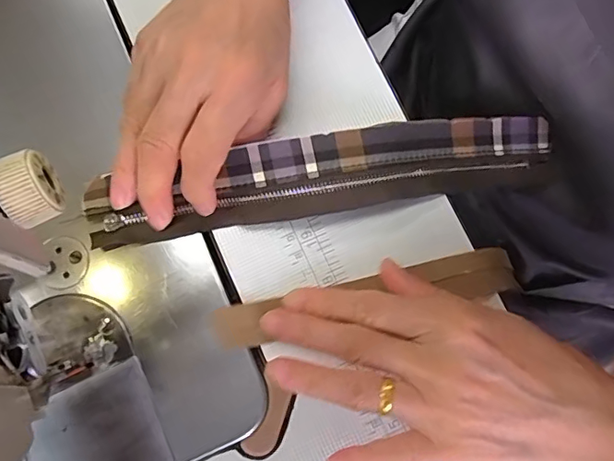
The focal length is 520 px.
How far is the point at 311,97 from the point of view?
1.001ft

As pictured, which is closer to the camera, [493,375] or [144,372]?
[493,375]

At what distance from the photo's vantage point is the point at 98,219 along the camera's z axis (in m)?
0.264

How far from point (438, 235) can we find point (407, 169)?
38 millimetres

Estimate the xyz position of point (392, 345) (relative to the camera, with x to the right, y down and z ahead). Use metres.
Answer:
(0.038, 0.051, 0.229)

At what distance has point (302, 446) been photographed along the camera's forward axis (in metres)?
0.247

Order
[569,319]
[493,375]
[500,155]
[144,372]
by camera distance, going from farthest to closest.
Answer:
1. [569,319]
2. [500,155]
3. [144,372]
4. [493,375]

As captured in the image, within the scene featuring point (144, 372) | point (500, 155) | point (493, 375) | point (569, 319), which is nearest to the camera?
point (493, 375)

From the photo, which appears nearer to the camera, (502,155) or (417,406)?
(417,406)

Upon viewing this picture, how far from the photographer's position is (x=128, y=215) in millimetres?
264

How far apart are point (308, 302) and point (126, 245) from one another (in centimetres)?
9.6

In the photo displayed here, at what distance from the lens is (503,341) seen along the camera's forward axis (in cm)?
21.6

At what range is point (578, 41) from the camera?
0.701 feet

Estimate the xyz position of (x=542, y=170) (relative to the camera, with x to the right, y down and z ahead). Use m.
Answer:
(0.132, -0.034, 0.288)

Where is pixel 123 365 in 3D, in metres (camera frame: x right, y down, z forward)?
(-0.090, 0.066, 0.253)

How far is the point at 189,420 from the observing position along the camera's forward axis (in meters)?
0.249

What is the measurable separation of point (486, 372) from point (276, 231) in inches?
4.71

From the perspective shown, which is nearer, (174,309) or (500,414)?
(500,414)

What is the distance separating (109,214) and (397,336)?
15.5 centimetres

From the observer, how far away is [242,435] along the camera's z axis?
0.248 m

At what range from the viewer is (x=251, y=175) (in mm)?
253

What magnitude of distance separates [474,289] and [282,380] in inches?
4.18

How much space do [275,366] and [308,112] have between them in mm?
148
